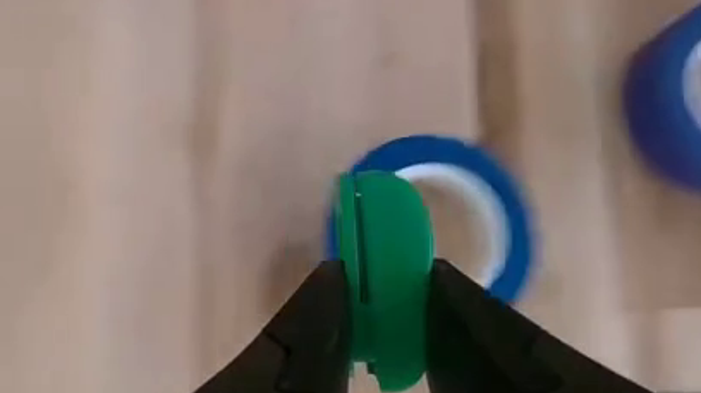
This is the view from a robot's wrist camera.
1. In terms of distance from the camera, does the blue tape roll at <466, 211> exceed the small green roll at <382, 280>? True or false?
True.
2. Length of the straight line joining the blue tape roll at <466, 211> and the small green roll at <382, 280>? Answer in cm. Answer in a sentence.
The real-world distance between the blue tape roll at <466, 211> and the small green roll at <382, 280> is approximately 9.6 cm.
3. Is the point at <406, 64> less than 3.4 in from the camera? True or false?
False.
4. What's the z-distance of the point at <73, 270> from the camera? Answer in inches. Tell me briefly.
The point at <73, 270> sits 7.1 in from the camera.
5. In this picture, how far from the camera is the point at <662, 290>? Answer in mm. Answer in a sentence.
The distance between the lens and the point at <662, 290> is 187 mm.
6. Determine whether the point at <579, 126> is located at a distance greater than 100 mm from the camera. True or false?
True.
